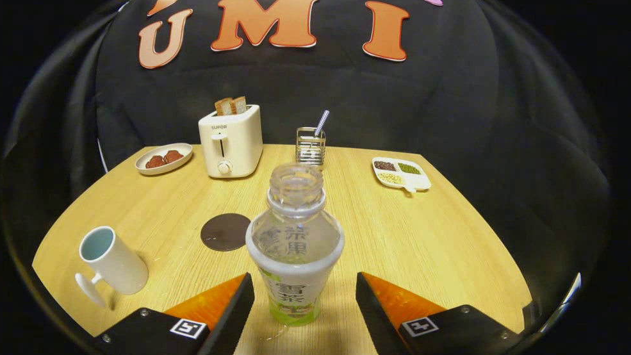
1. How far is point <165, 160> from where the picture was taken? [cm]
Relative to the camera, point <165, 160> sits at a depth of 51.2 centimeters.
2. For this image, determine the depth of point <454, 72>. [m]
Point <454, 72> appears at a camera distance of 0.517 meters.
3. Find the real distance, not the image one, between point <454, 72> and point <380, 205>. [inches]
The Euclidean distance from point <454, 72> to point <380, 205> measures 24.2 inches.
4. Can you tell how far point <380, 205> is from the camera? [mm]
From the lens, point <380, 205> is about 401 millimeters away.
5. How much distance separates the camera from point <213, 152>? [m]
Point <213, 152> lies at roughly 0.413 meters from the camera.
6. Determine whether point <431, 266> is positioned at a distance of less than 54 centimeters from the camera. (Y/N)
Y.
